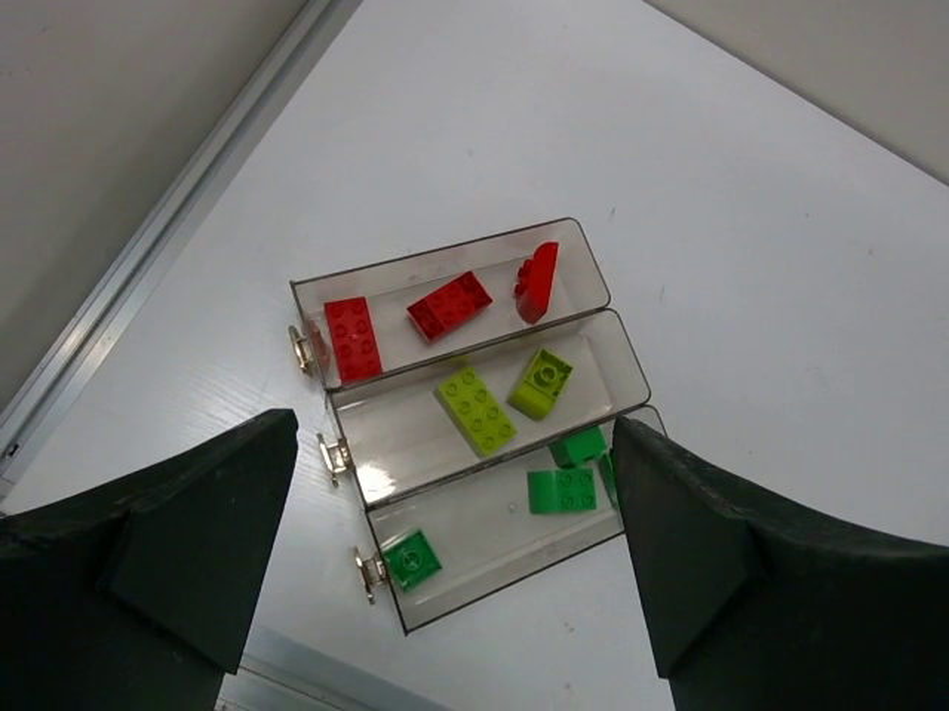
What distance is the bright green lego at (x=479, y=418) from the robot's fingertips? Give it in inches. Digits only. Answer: 11
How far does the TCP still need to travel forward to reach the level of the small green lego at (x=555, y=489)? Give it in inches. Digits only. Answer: 5
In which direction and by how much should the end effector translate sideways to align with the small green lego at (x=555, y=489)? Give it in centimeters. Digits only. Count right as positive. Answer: +7
